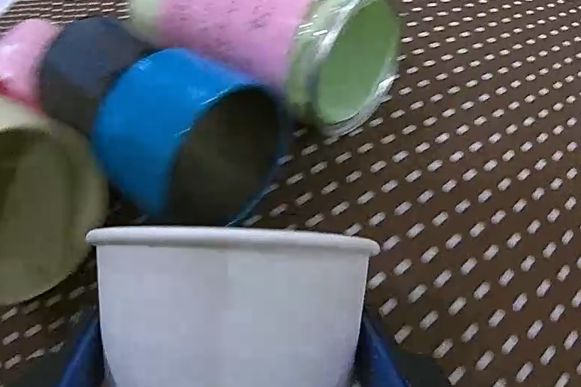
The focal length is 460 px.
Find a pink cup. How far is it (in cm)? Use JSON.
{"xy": [6, 69], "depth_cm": 21.3}
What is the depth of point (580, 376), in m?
0.122
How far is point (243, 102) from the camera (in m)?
0.178
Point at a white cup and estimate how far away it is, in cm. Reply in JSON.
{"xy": [229, 331], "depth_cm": 8.3}
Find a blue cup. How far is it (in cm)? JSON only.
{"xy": [197, 113], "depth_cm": 14.9}
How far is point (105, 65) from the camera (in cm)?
17.5
